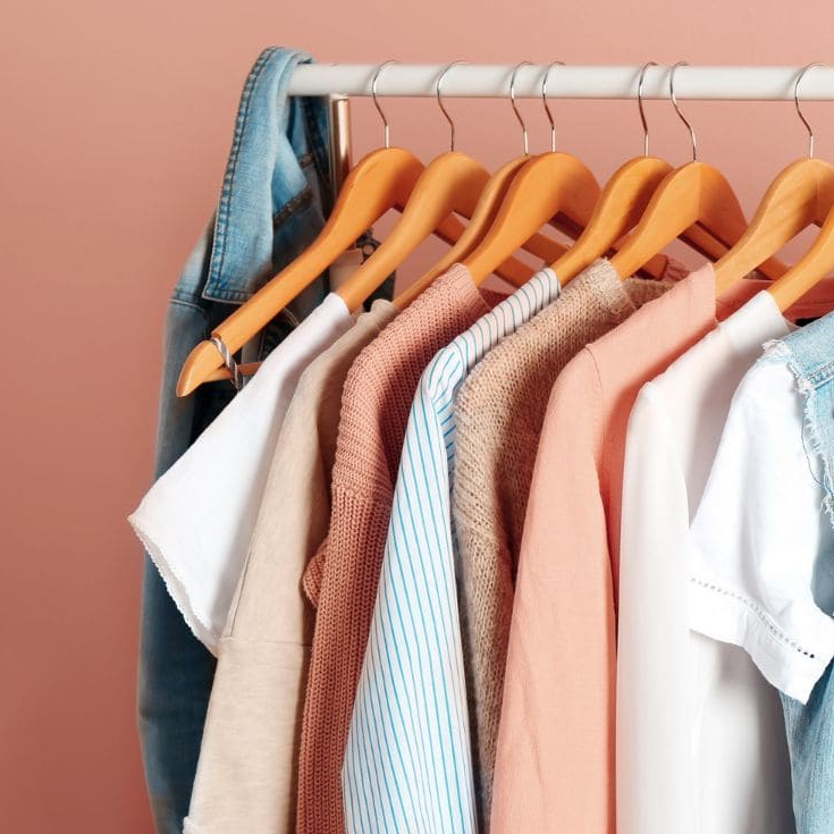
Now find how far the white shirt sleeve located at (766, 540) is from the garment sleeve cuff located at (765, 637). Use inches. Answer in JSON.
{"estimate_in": 2.7}
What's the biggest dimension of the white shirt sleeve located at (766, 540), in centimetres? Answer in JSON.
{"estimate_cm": 23.1}
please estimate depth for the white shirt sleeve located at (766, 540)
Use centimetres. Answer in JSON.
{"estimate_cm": 155.0}
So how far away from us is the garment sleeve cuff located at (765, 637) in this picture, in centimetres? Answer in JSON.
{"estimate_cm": 155.4}
